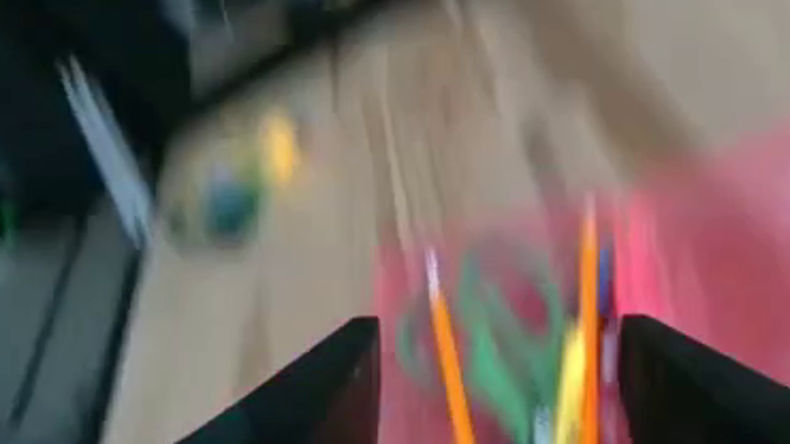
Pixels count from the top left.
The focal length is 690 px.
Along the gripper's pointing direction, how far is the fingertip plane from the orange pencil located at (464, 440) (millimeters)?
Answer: Approximately 157 millimetres.
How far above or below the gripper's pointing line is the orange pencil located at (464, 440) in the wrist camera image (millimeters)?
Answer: 141 millimetres down relative to the gripper axis.
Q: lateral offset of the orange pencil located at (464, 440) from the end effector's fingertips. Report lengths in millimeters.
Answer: My estimate is 1 millimetre to the left.
